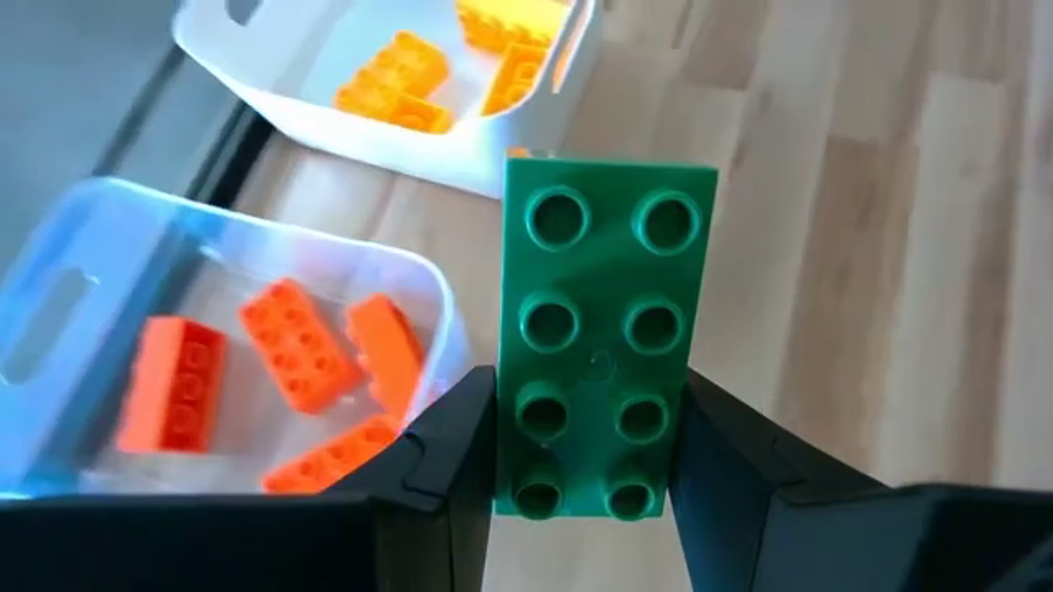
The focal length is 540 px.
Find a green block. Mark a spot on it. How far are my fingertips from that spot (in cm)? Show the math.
Where the fingertips would meet: pixel (579, 394), depth ~ 11.0 cm
Green block: pixel (604, 356), depth ~ 8.6 cm
Forward = object depth - fingertip depth = 8.6 - 11.0 = -2.4 cm
Right of the fingertips ~ 0.2 cm
Down from the fingertips ~ -1.0 cm
Total distance = sqrt(forward**2 + right**2 + down**2) = sqrt((-2.4)**2 + 0.2**2 + (-1.0)**2) = 2.6 cm
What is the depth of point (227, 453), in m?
0.266
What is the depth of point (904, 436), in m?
0.221
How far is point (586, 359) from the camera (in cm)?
8.6
